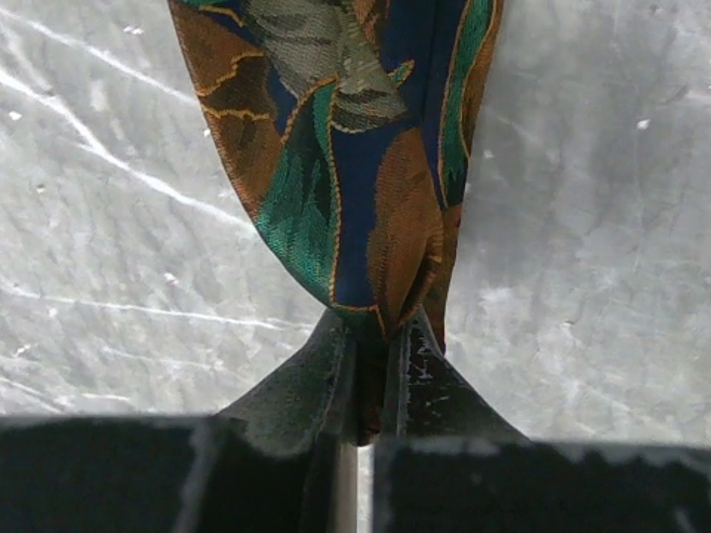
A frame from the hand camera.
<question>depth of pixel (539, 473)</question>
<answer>0.033 m</answer>
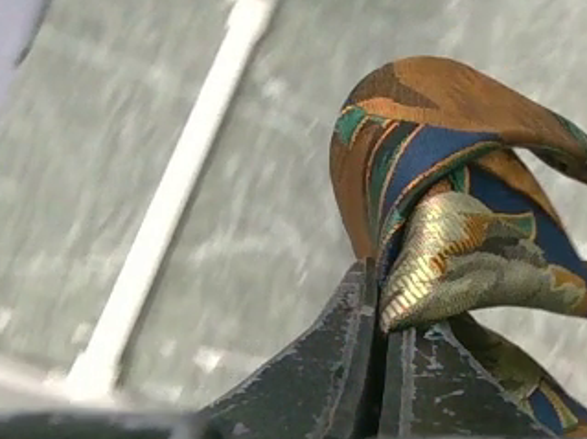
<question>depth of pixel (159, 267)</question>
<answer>0.662 m</answer>
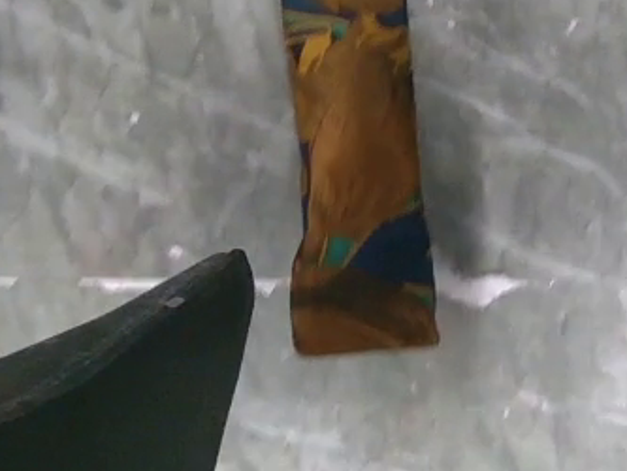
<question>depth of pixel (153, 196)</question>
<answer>0.224 m</answer>
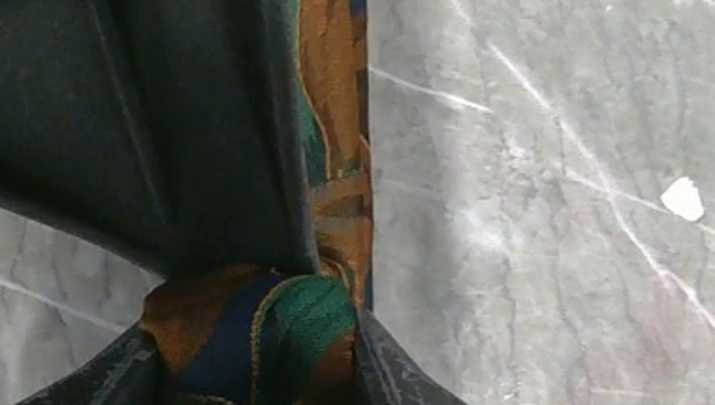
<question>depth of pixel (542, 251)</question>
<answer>0.185 m</answer>
